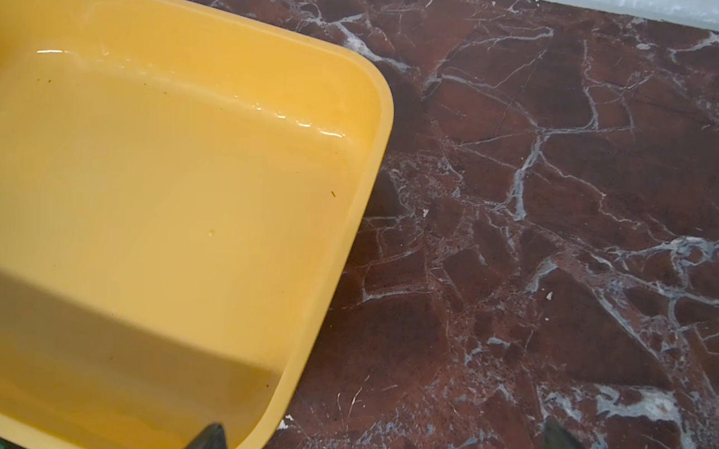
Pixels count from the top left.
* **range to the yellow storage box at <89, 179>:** 12 inches.
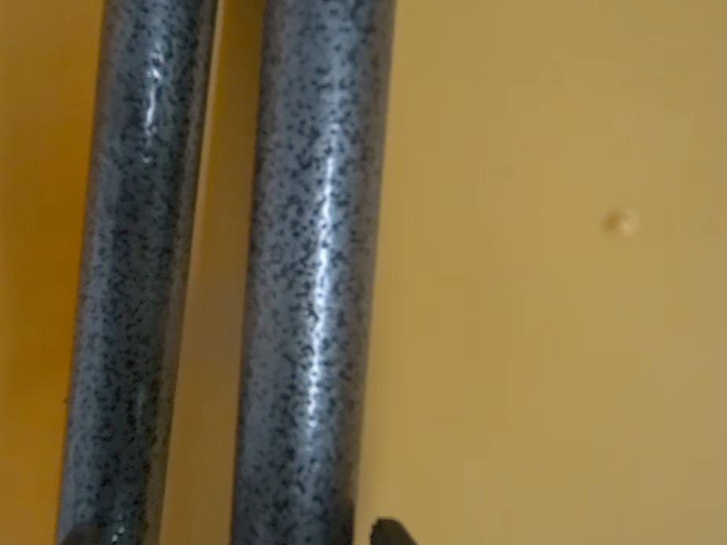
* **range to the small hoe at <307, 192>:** 3 inches.
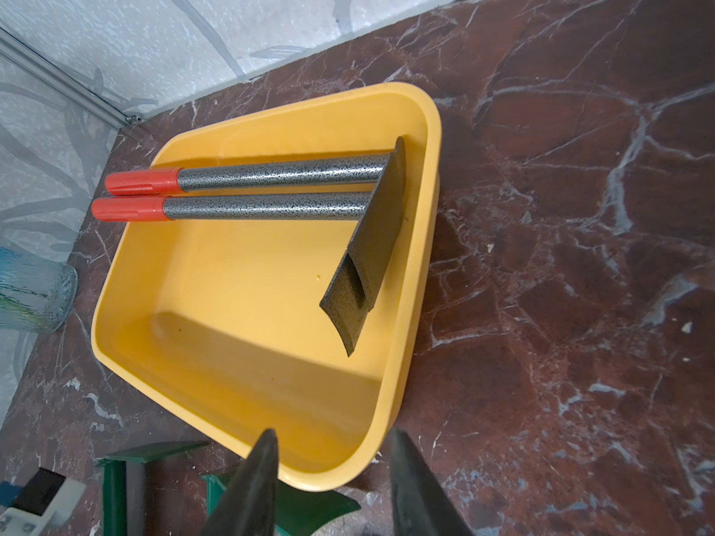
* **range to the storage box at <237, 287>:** 13 inches.
